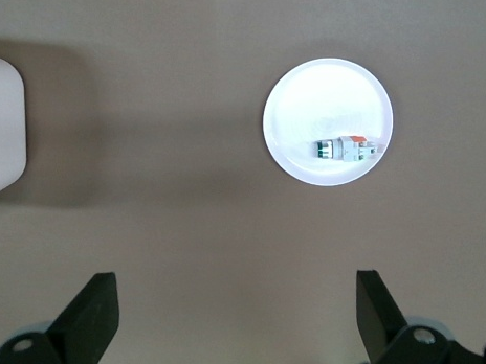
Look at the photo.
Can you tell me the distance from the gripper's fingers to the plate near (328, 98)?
443 millimetres
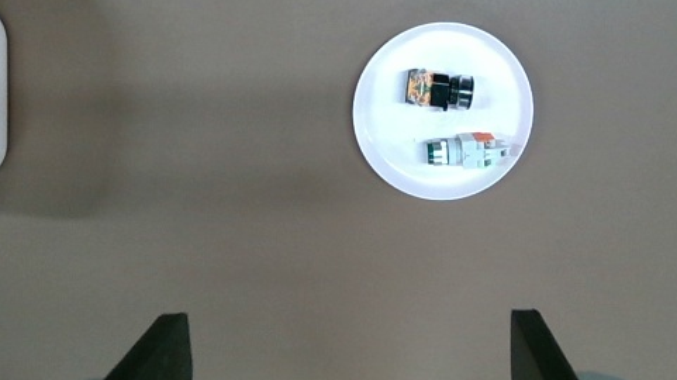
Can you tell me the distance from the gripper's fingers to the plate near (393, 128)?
409 millimetres
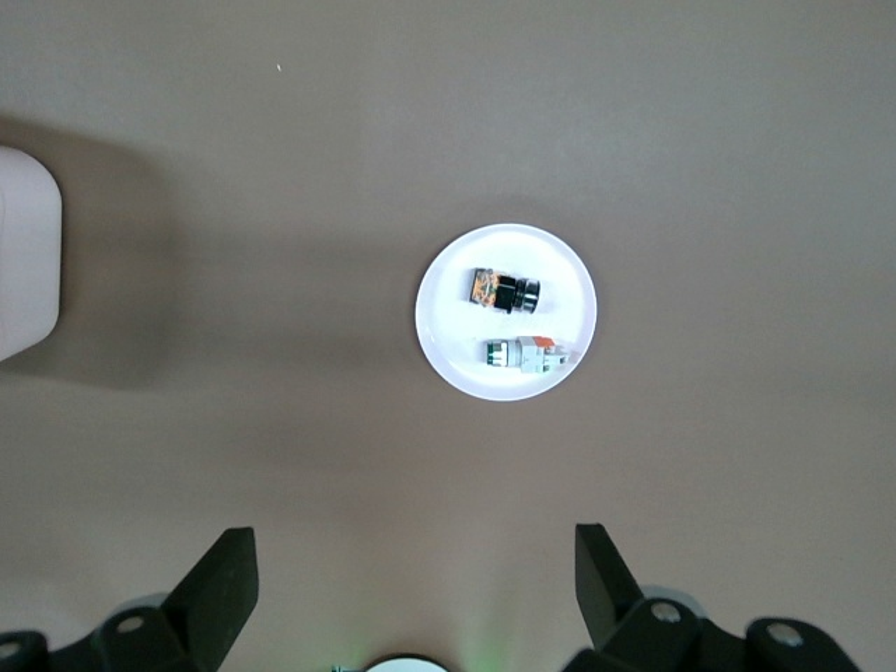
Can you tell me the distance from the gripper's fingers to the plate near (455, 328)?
406 millimetres
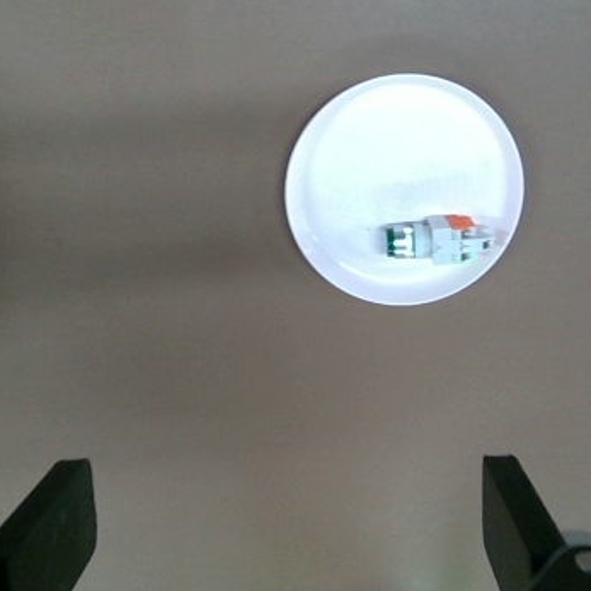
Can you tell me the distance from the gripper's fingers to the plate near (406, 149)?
374 millimetres
